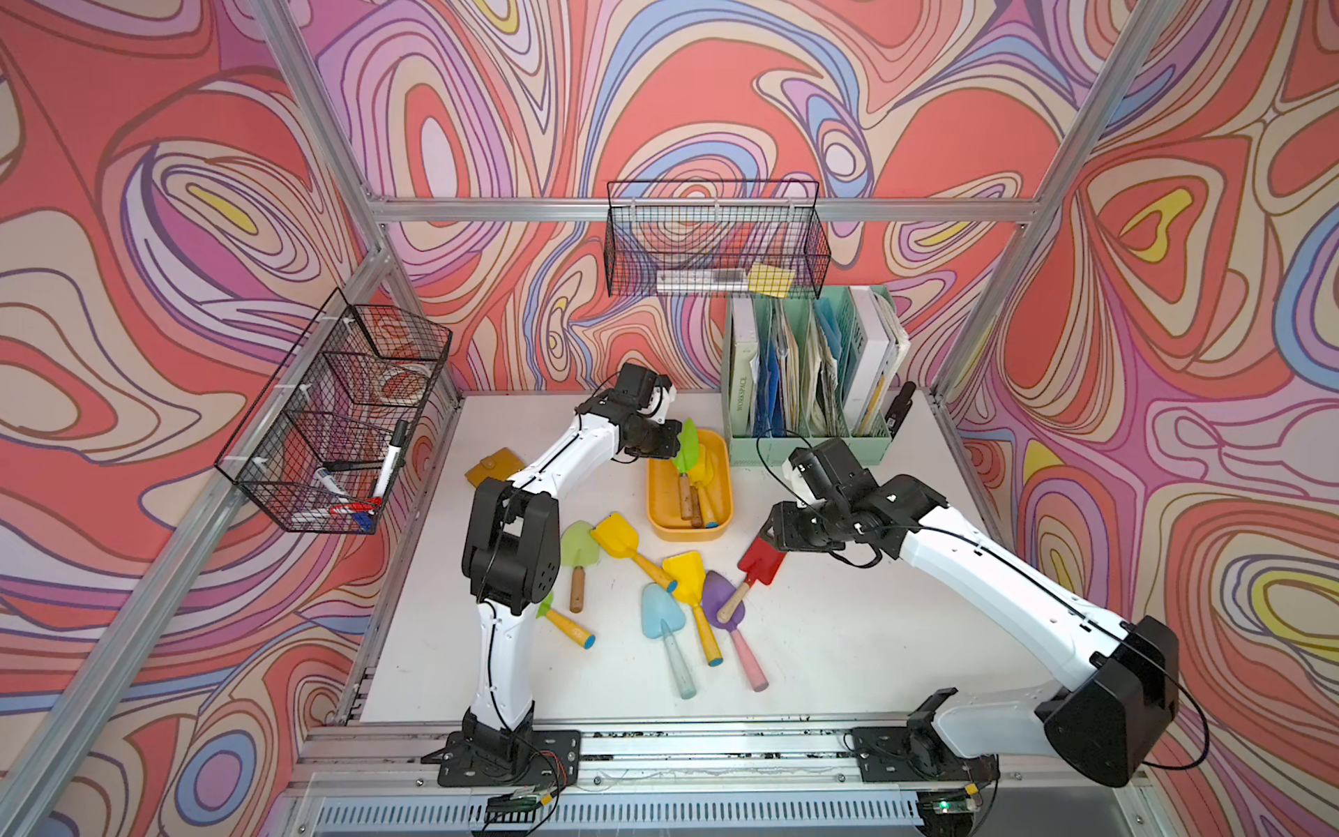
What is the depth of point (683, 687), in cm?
78.5
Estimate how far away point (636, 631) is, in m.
0.876
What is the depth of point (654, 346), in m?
1.177
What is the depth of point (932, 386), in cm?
126.1
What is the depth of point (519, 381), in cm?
124.7
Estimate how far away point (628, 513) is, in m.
1.020
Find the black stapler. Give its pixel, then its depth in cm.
(902, 404), 117.1 cm
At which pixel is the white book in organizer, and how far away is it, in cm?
(879, 365), 98.6 cm
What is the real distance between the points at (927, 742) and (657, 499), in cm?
58.4
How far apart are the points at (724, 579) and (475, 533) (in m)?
0.497
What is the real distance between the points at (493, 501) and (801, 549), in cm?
40.7
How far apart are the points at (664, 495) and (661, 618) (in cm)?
24.6
